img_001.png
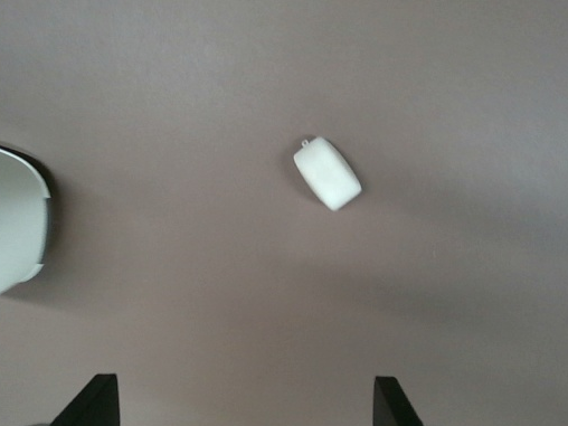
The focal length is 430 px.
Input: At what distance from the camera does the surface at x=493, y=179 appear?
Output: 40.9 centimetres
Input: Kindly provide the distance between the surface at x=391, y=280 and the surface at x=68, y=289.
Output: 33.5 centimetres
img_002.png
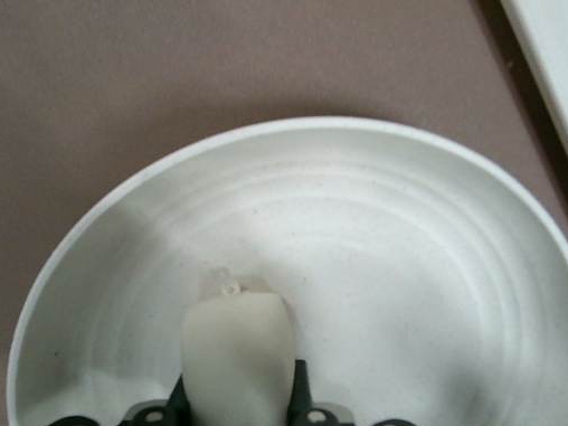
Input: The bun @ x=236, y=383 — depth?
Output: 12.2 centimetres
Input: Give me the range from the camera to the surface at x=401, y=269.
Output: 15.1 centimetres
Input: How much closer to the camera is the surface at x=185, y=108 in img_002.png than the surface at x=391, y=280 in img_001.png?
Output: 29.4 centimetres
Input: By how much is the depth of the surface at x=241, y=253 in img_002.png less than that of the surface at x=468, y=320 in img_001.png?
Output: 30.0 centimetres
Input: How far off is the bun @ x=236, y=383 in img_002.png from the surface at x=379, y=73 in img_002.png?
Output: 10.7 centimetres
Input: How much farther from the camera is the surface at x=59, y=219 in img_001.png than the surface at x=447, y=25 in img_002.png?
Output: 28.7 centimetres
